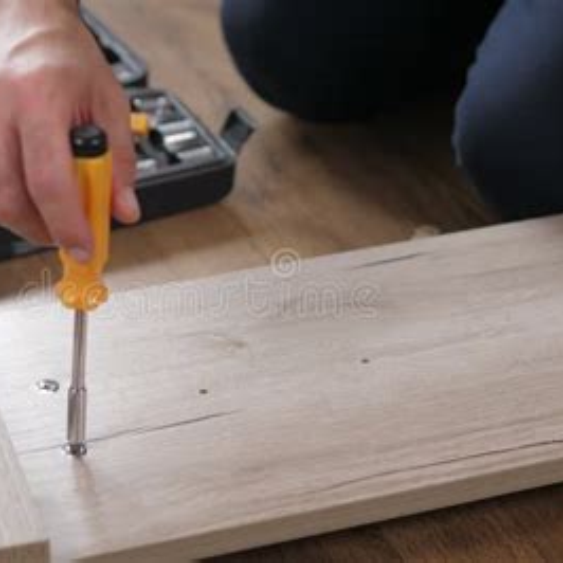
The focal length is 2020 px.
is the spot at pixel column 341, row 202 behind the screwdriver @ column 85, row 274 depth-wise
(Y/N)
Y

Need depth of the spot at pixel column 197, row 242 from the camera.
1.55 m

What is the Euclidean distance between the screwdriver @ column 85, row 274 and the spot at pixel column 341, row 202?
0.50 m

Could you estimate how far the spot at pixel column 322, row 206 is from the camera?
1.60 m

